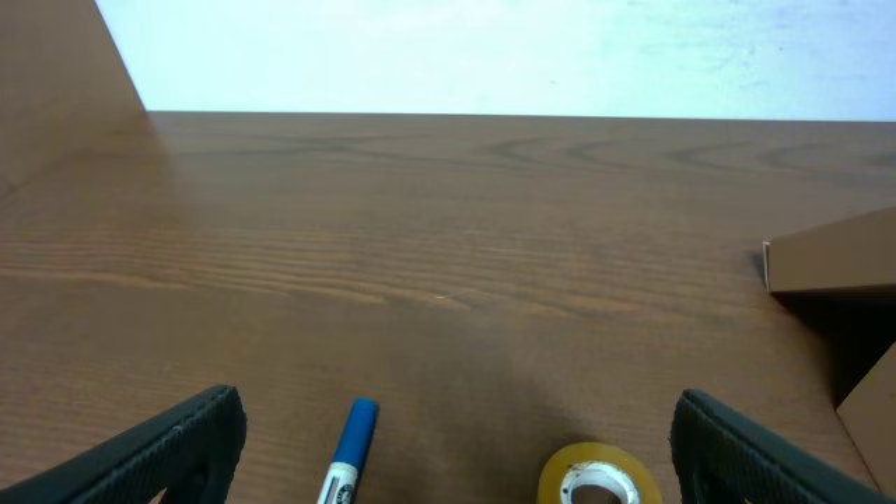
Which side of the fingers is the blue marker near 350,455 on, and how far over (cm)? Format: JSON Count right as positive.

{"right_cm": -5.1}

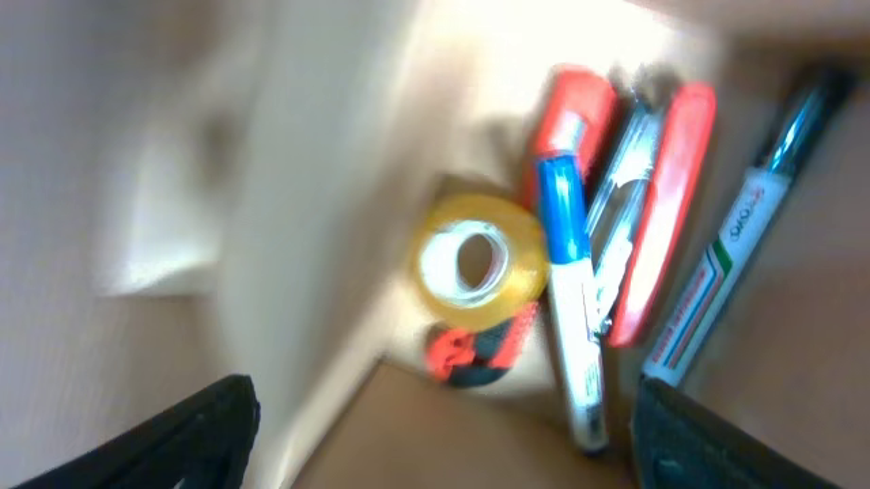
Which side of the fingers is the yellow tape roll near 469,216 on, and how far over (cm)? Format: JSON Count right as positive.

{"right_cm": 1.3}

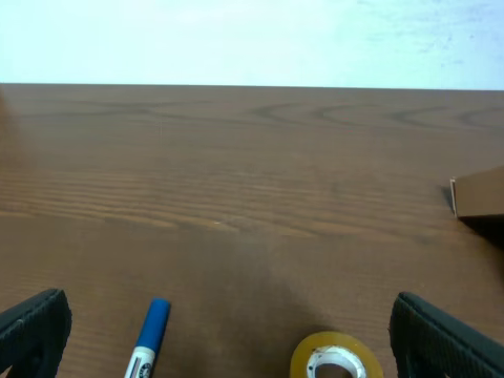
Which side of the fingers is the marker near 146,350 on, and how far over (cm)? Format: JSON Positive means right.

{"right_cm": -5.2}

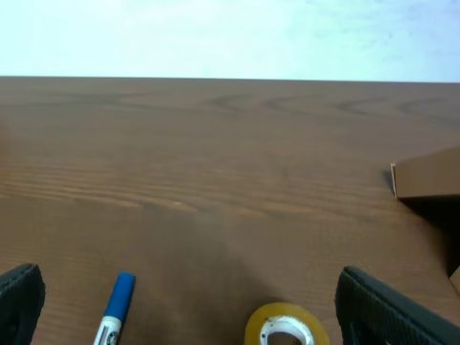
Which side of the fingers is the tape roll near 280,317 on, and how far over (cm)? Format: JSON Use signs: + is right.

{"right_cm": 6.8}

